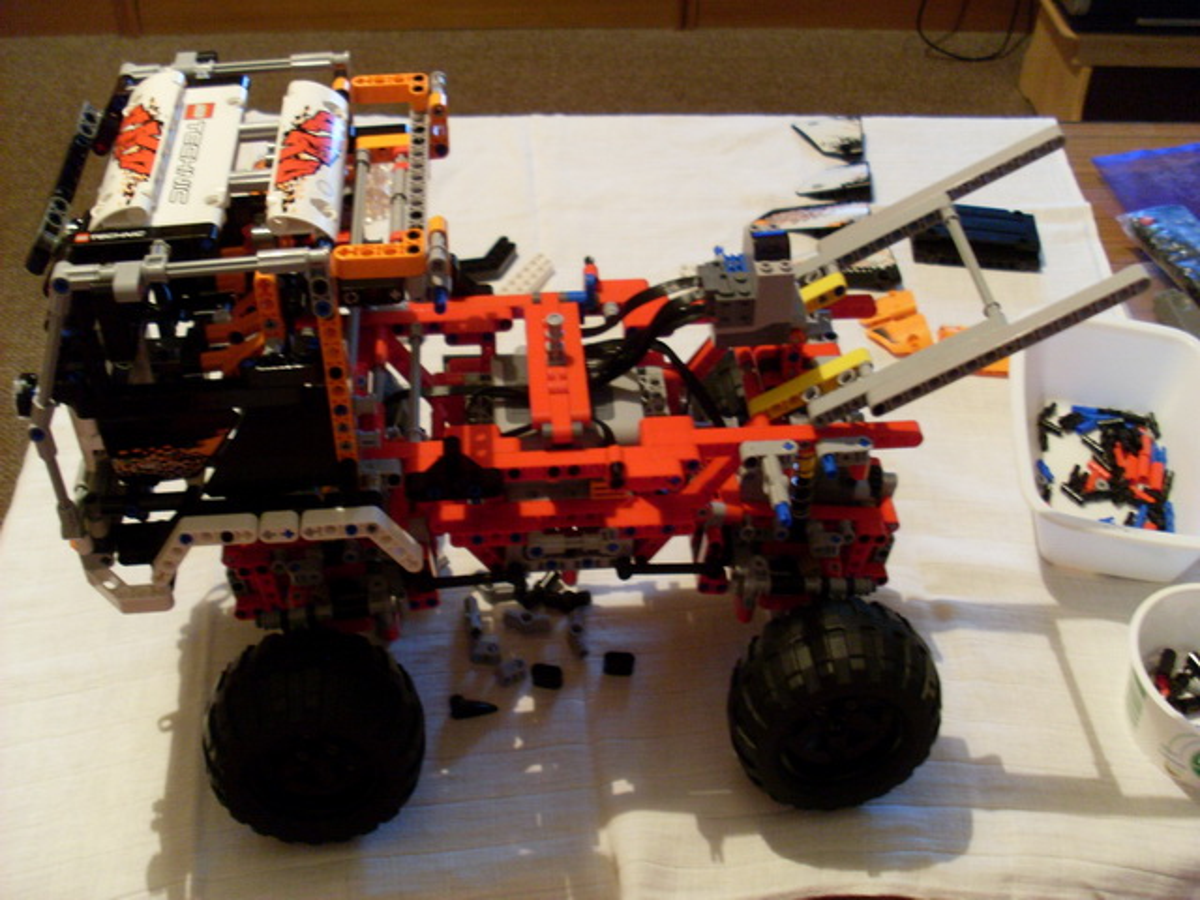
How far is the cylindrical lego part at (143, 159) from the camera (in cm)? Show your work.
Edges: (160, 68), (117, 230)
True span ≈ 6.3 cm
Span in the image = √((160 - 117)² + (230 - 68)²) = 168 px
Focal length ≈ 1320 px
Distance = focal length × true span / span in the image = 1320 × 6.3 / 168 = 49.5 cm
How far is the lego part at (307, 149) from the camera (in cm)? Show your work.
Edges: (314, 81), (299, 234)
True span ≈ 5.8 cm
Span in the image = √((314 - 299)² + (234 - 81)²) = 154 px
Distance = focal length × true span / span in the image = 1320 × 5.8 / 154 = 49.7 cm
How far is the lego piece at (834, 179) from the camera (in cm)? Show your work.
Edges: (796, 191), (871, 190)
True span ≈ 5.8 cm
Span in the image = √((871 - 796)² + (191 - 190)²) = 75 px
Distance = focal length × true span / span in the image = 1320 × 5.8 / 75 = 102.1 cm
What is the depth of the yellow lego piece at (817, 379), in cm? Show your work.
Edges: (750, 416), (870, 356)
True span ≈ 5.9 cm
Span in the image = √((870 - 750)² + (416 - 356)²) = 134 px
Distance = focal length × true span / span in the image = 1320 × 5.9 / 134 = 58.1 cm
